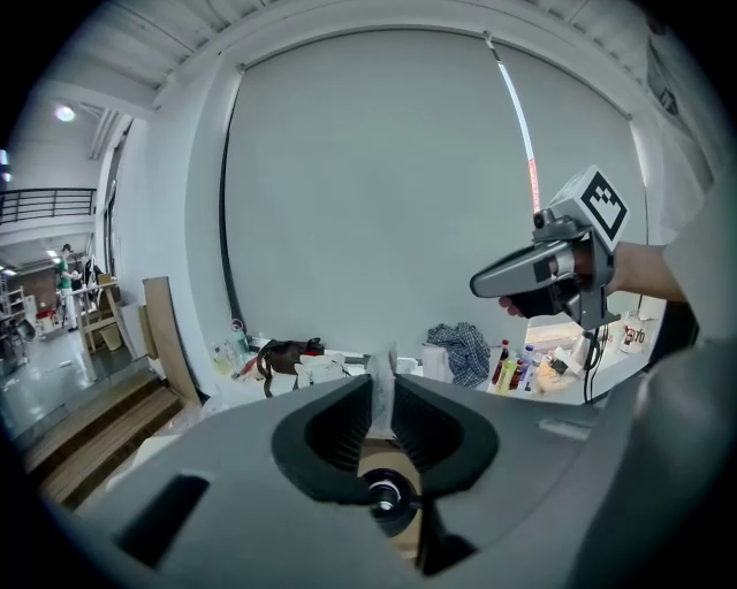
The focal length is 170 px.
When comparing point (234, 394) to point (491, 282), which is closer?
point (491, 282)

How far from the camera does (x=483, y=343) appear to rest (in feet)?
1.99

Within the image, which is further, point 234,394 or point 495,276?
point 234,394

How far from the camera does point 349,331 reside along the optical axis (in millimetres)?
879

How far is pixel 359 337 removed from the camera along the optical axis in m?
0.88

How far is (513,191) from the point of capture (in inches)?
23.52

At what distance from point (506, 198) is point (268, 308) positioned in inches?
53.46

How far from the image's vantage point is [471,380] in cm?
60.7

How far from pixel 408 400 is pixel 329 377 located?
0.74 m

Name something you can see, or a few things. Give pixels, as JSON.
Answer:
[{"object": "thin white tea bag", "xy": [381, 389]}]

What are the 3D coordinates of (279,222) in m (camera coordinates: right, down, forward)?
(-0.483, -0.362, 0.801)

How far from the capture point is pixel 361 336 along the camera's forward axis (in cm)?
87.4

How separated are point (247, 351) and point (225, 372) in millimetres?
191

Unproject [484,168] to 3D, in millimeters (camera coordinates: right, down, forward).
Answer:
(495, -552, 597)

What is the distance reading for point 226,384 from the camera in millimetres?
794

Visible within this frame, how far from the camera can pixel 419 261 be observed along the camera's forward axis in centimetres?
74.0

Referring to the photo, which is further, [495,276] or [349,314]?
[349,314]

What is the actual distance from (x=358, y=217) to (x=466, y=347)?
727 millimetres
